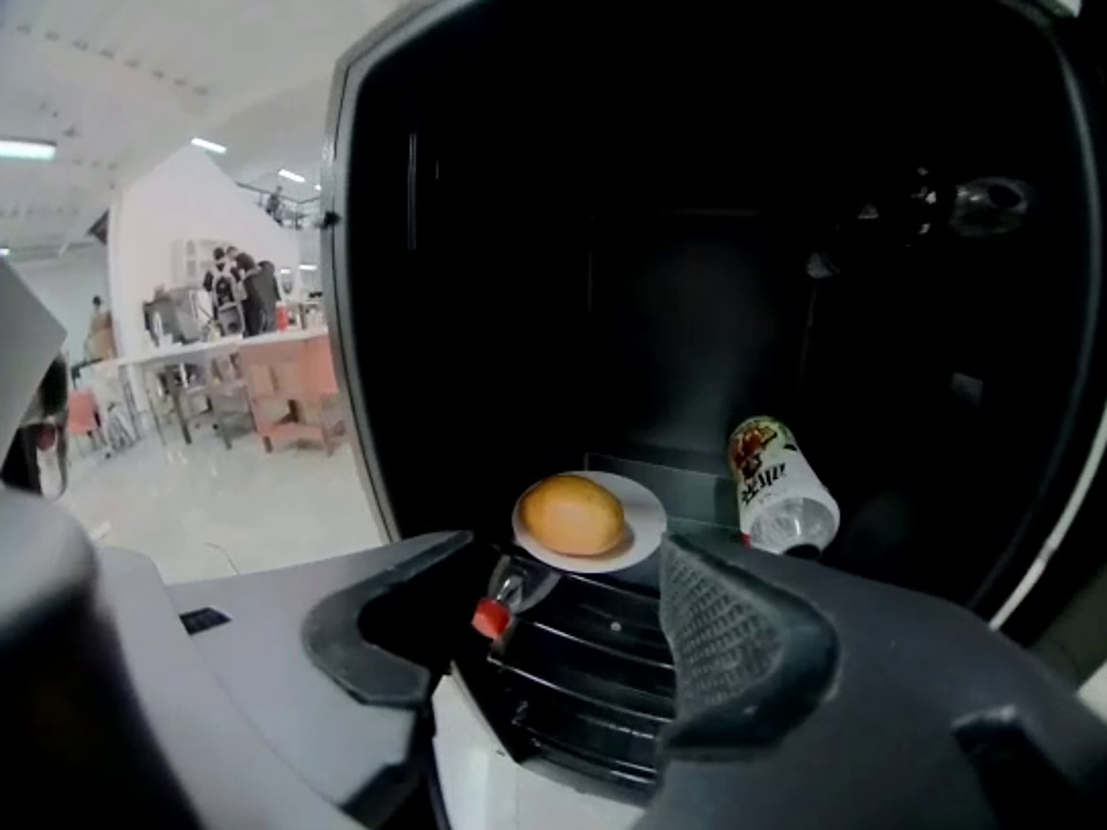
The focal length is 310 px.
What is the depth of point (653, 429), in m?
0.467
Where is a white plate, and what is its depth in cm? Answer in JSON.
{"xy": [647, 519], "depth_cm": 32.0}
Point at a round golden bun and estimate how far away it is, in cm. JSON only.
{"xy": [573, 514], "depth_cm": 25.4}
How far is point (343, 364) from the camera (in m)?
0.166
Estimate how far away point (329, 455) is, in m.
1.811
